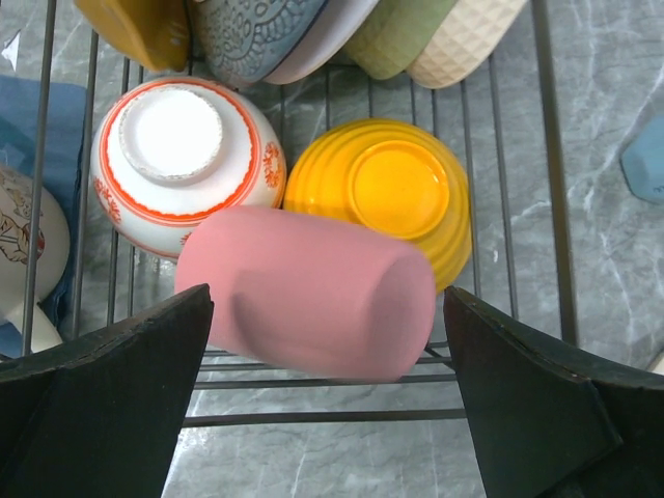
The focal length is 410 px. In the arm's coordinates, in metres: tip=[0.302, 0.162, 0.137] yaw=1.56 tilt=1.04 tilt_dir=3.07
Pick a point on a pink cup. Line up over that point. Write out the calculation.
Pink cup: at (319, 296)
Going straight down, the gripper lands at: (325, 297)
Offset right in the picture ≈ -0.003 m
Offset up in the picture ≈ 0.001 m
Picture right, in the arm's axes = (cos(yaw), sin(yaw)) = (cos(1.56), sin(1.56)) = (0.011, 1.000)
Picture up, in the arm's axes = (-sin(yaw), cos(yaw)) = (-1.000, 0.011)
Move = offset right × picture right + offset up × picture up = -0.003 × (0.011, 1.000) + 0.001 × (-1.000, 0.011) = (-0.001, -0.003) m
New position = tip + move = (0.302, 0.162) + (-0.001, -0.003) = (0.301, 0.159) m
Length of the move = √((-0.001)² + (-0.003)²) = 0.003 m
Lined up to begin with (within 0.02 m)? 0.003 < 0.02, so yes
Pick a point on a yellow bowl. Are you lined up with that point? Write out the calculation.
Yellow bowl: at (381, 175)
Going straight down, the gripper lands at: (325, 297)
Offset right in the picture ≈ 0.032 m
Offset up in the picture ≈ 0.068 m
Picture right, in the arm's axes = (cos(yaw), sin(yaw)) = (cos(1.56), sin(1.56)) = (0.011, 1.000)
Picture up, in the arm's axes = (-sin(yaw), cos(yaw)) = (-1.000, 0.011)
Move = offset right × picture right + offset up × picture up = 0.032 × (0.011, 1.000) + 0.068 × (-1.000, 0.011) = (-0.068, 0.033) m
New position = tip + move = (0.302, 0.162) + (-0.068, 0.033) = (0.234, 0.195) m
Length of the move = √((-0.068)² + 0.033²) = 0.076 m
Lined up (within 0.02 m)? 0.076 ≥ 0.02, so no
